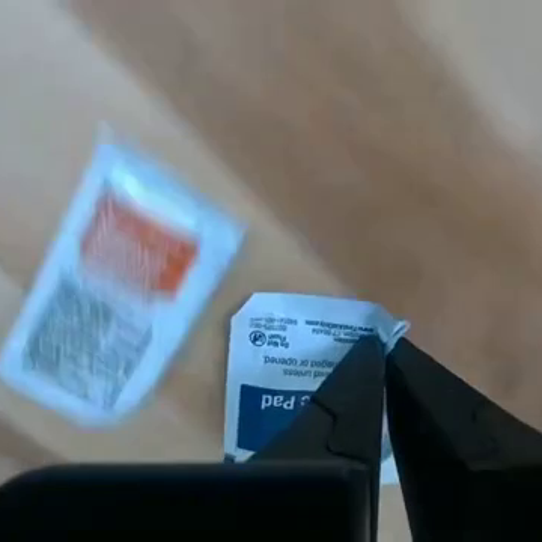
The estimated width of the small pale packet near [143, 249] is 3.5 centimetres.
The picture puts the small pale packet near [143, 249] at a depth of 10.8 centimetres.
